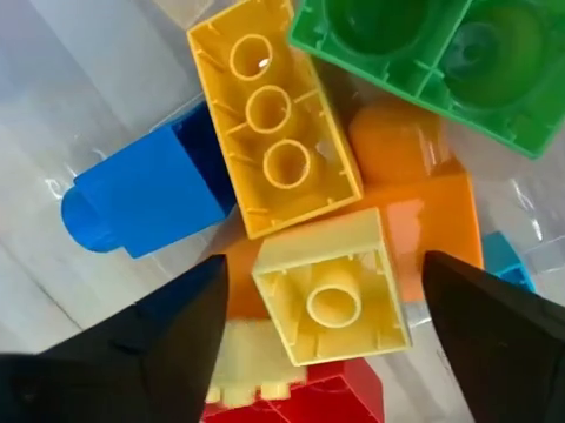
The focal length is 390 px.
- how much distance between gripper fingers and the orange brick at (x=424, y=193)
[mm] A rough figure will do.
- 33 millimetres
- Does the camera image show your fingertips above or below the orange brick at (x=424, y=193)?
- Below
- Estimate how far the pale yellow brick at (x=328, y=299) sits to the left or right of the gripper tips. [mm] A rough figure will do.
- Left by 3 millimetres
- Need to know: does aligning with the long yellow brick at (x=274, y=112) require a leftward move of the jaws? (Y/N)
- Y
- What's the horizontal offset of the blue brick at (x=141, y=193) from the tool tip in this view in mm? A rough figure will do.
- Left by 56 millimetres
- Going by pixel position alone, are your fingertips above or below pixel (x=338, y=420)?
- Above
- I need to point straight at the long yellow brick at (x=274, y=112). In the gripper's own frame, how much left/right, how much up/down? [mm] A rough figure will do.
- Left by 17 millimetres; up by 44 millimetres
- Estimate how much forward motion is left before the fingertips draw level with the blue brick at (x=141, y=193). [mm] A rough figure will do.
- 9 millimetres
